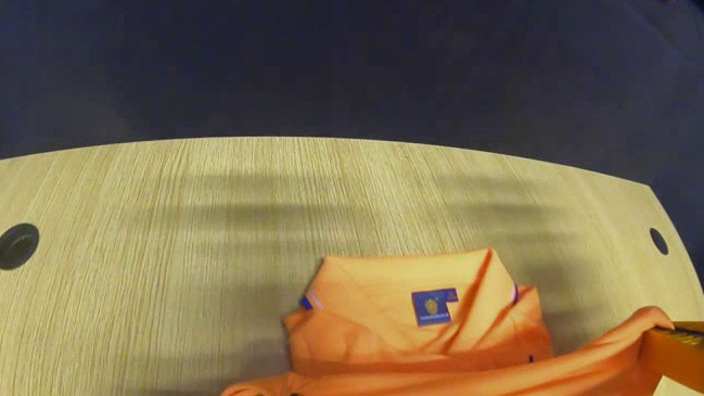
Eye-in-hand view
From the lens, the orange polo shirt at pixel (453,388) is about 185 mm away.
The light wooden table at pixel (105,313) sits 199 mm from the camera.
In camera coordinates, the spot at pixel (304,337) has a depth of 218 mm.
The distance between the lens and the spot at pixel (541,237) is 356 mm.
